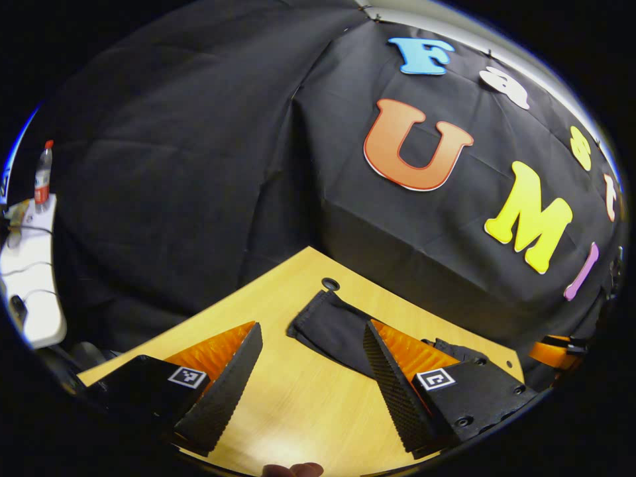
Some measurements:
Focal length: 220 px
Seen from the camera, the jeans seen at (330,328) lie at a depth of 0.386 meters.
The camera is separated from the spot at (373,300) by 0.580 meters.
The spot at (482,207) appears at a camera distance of 0.495 meters.
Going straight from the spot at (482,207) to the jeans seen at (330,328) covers 0.577 meters.
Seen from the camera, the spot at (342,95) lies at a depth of 0.554 meters.
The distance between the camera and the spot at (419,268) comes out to 0.609 meters.
